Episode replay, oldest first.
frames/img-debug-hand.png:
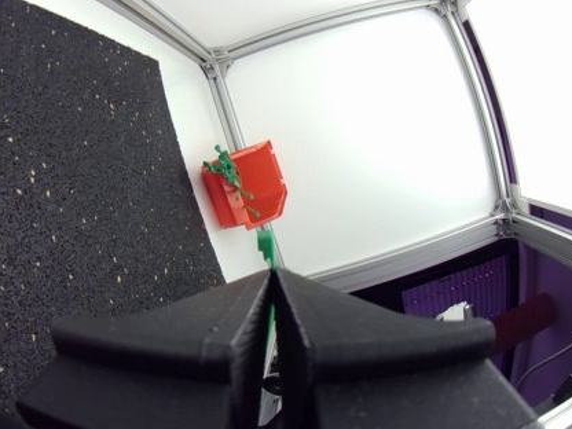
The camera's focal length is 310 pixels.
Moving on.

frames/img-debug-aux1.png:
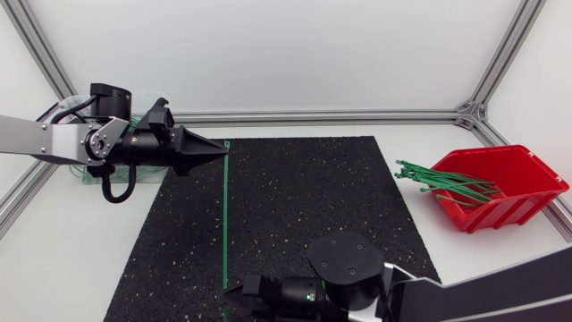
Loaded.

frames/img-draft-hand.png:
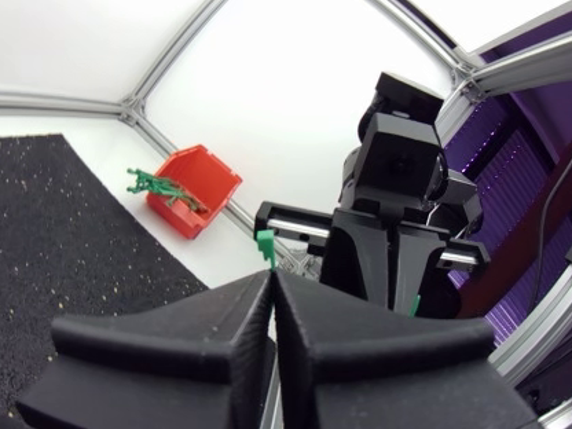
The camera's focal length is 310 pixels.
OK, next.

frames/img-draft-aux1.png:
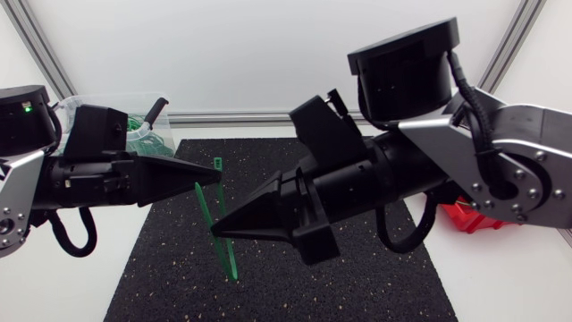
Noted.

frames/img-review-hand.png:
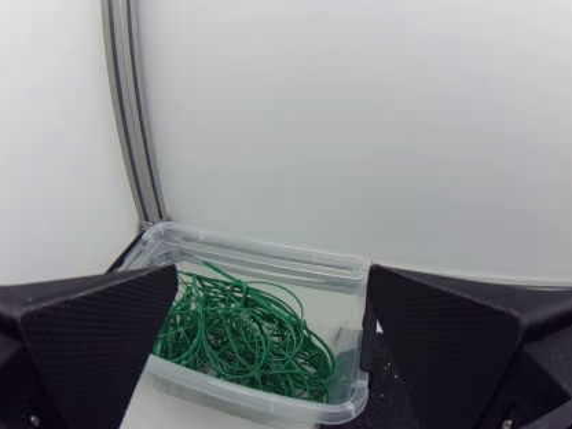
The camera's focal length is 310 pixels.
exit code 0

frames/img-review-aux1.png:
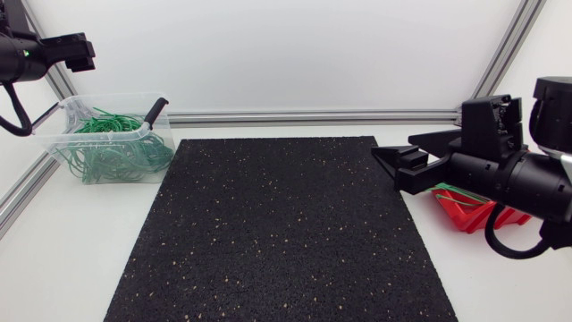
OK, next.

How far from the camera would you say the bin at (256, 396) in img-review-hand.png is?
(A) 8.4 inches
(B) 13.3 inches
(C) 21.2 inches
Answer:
A
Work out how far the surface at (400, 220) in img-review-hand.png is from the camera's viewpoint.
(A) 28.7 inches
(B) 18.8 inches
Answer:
B
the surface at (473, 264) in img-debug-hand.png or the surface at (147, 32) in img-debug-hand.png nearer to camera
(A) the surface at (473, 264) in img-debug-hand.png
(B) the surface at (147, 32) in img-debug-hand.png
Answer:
B
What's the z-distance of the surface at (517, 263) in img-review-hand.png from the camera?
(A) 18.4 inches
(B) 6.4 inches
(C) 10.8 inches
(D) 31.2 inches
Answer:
A
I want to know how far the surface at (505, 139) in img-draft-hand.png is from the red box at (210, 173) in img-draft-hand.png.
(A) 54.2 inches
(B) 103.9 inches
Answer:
B
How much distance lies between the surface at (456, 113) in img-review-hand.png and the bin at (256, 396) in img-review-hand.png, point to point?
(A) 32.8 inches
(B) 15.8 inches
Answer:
B
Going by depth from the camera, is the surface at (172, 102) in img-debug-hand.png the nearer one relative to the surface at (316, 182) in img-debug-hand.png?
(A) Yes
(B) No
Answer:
A
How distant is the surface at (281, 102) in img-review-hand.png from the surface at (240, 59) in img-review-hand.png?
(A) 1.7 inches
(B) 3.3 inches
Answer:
B
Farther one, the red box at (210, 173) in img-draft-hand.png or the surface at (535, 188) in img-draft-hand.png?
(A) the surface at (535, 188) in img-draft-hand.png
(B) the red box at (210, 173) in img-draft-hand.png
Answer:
A
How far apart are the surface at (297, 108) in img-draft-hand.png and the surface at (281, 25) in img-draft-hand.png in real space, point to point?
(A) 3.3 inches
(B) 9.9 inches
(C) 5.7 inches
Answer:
B
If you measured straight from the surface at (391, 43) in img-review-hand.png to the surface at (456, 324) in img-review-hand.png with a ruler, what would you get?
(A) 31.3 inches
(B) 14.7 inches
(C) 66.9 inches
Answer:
B
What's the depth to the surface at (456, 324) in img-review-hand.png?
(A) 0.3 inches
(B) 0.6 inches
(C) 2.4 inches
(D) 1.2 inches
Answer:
C
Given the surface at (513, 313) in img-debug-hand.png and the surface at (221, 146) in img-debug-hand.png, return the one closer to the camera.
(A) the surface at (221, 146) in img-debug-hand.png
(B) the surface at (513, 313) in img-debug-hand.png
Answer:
A
